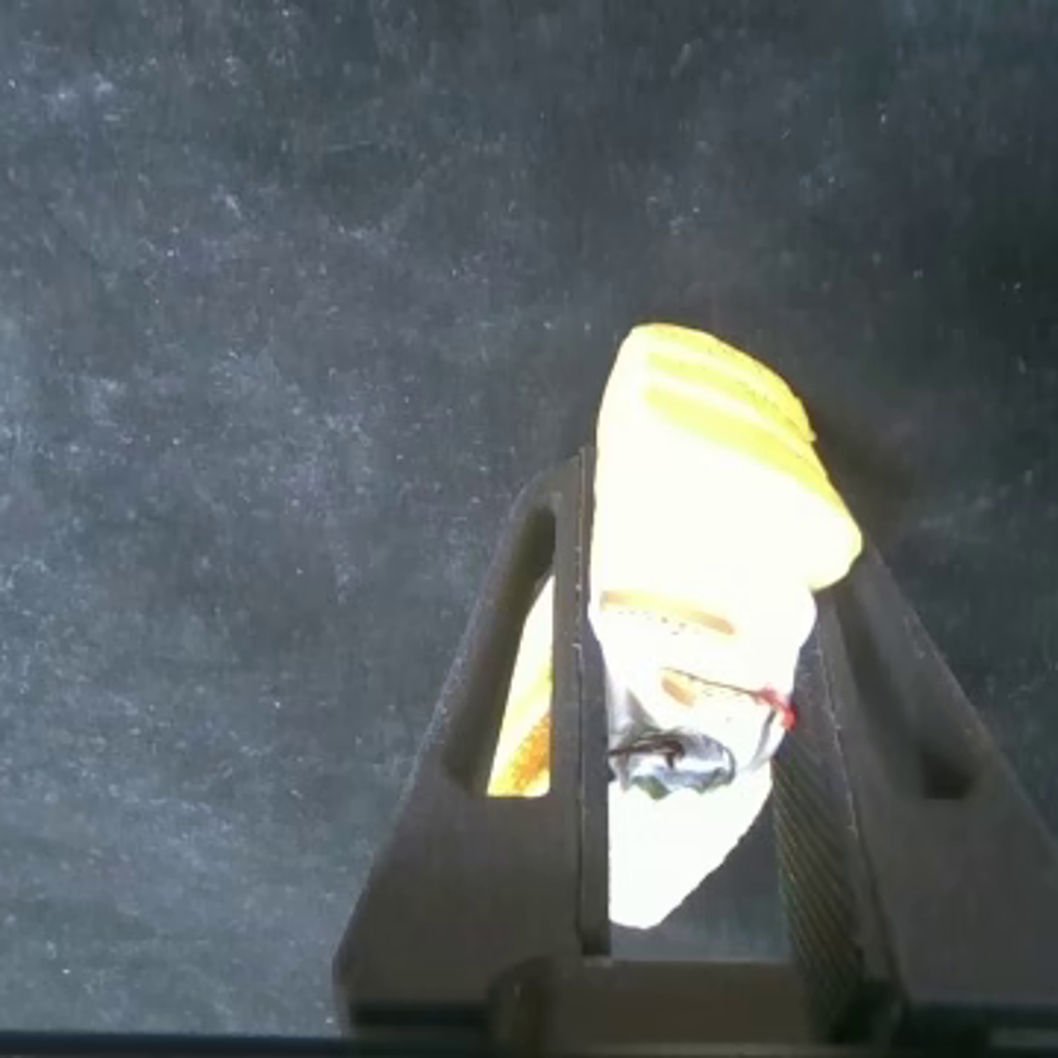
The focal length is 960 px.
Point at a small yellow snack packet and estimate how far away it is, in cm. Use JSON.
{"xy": [715, 483], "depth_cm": 9.1}
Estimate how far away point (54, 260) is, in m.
0.106
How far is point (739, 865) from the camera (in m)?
0.156
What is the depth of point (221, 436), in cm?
11.7
